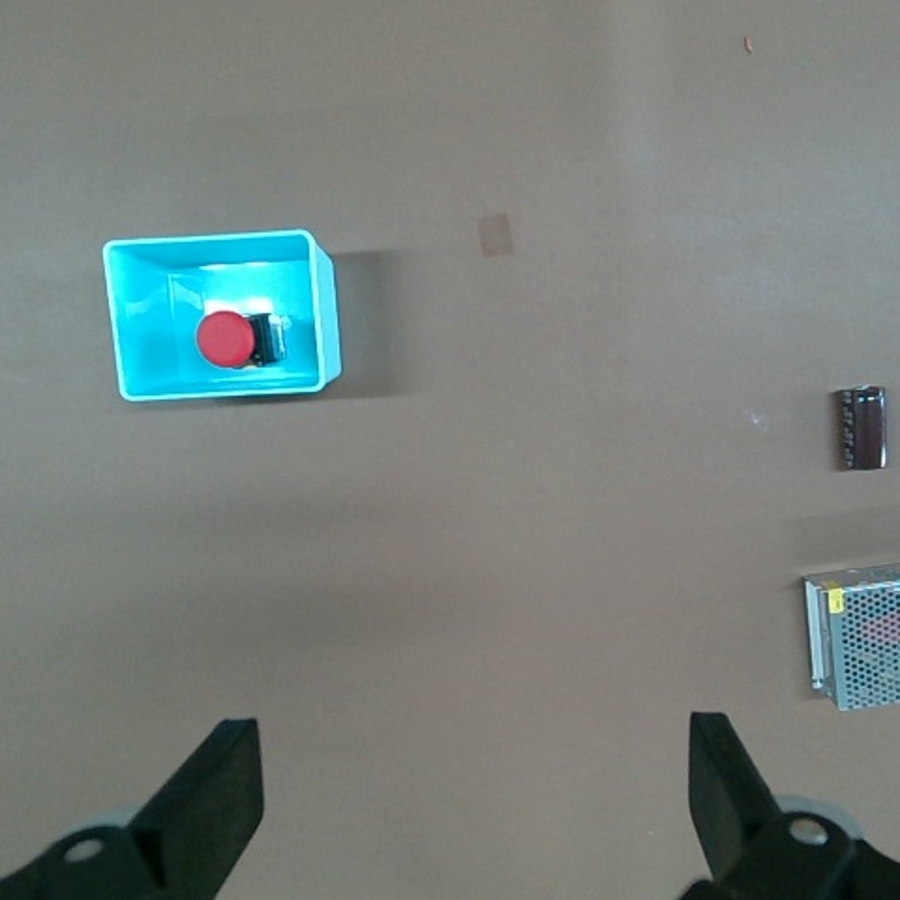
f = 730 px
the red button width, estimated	38mm
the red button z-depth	490mm
